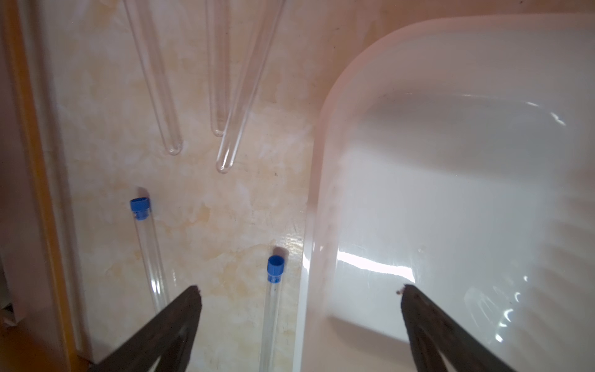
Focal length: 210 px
Between the surface at 471,110 and the surface at 149,170, the nearer to the camera turns out to be the surface at 471,110.
The surface at 459,264 lies at a distance from the surface at 210,140 of about 222 mm.
The camera is separated from the surface at 275,229 by 191 mm.
From the viewpoint of this photo, the surface at 167,174 is 210 mm away.
Of the surface at 210,140 and the surface at 459,264, the camera is farther from the surface at 210,140.
The surface at 178,191 sits 211 mm from the camera.
